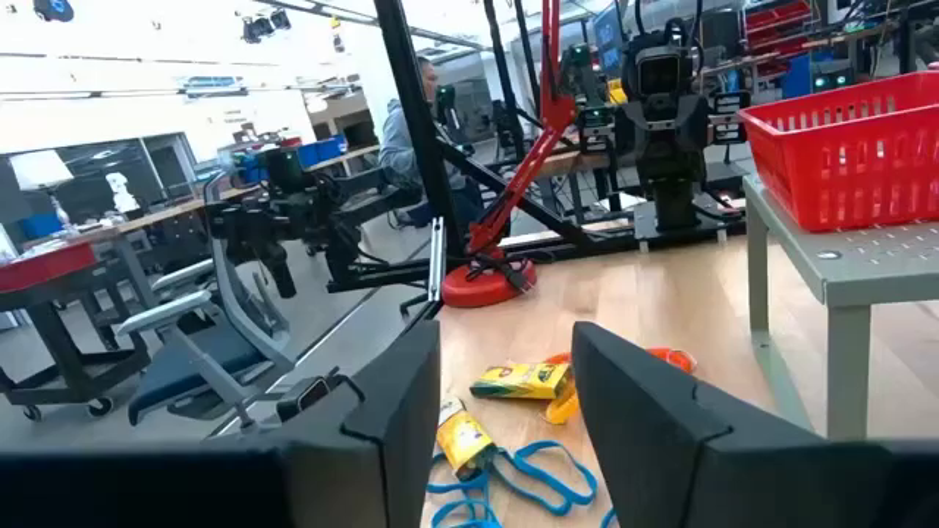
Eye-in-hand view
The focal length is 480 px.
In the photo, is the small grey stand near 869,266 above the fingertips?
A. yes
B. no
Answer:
A. yes
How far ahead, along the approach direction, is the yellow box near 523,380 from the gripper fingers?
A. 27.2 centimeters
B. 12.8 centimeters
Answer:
A. 27.2 centimeters
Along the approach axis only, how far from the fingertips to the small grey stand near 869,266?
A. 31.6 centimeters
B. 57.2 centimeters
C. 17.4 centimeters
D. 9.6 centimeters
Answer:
D. 9.6 centimeters
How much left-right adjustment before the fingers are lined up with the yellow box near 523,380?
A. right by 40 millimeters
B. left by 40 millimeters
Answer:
A. right by 40 millimeters
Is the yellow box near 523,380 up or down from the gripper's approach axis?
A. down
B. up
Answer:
A. down
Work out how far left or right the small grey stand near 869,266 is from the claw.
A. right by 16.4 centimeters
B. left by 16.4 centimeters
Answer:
A. right by 16.4 centimeters
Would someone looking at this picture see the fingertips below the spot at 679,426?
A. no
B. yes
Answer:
A. no
